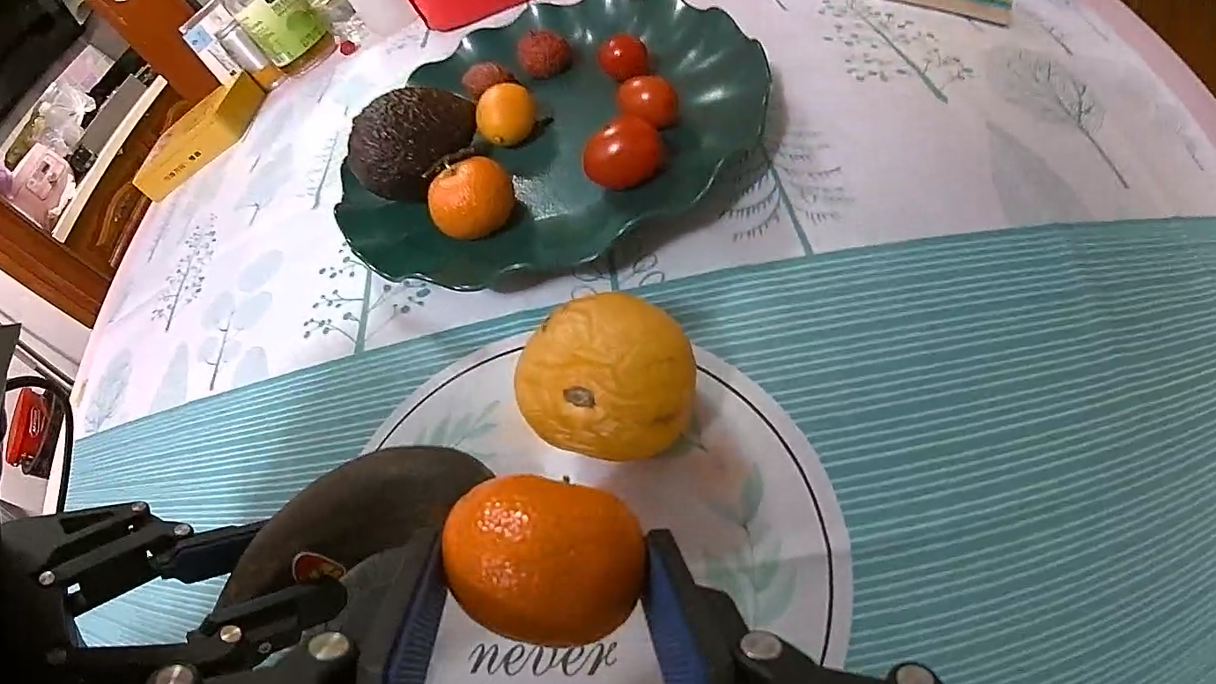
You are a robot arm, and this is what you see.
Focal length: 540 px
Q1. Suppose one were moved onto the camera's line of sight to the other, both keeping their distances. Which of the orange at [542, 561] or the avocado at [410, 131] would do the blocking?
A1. the orange

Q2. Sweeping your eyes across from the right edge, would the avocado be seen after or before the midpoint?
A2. after

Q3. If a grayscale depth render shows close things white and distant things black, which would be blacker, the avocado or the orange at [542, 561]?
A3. the avocado

